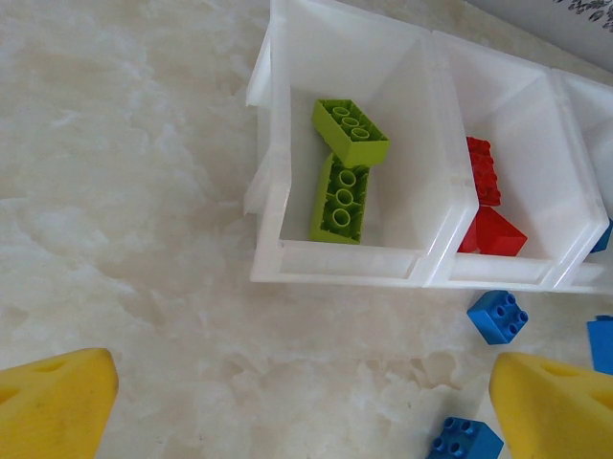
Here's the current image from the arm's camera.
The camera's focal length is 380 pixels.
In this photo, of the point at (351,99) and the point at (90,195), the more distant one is the point at (351,99).
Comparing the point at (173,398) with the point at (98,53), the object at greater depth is the point at (98,53).
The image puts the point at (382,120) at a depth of thirty-one centimetres.
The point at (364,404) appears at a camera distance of twenty-five centimetres.
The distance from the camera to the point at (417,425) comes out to twenty-six centimetres.
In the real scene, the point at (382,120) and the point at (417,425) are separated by twenty-three centimetres, point to point.
